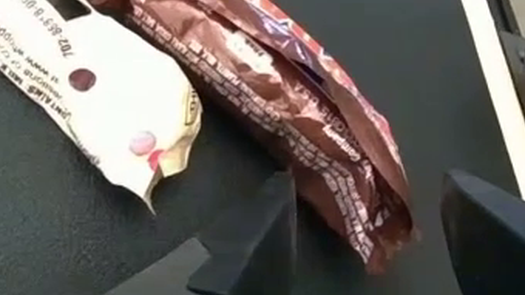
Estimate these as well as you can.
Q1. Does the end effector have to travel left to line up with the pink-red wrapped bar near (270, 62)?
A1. Yes

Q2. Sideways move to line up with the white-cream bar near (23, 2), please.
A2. Left by 6.2 centimeters

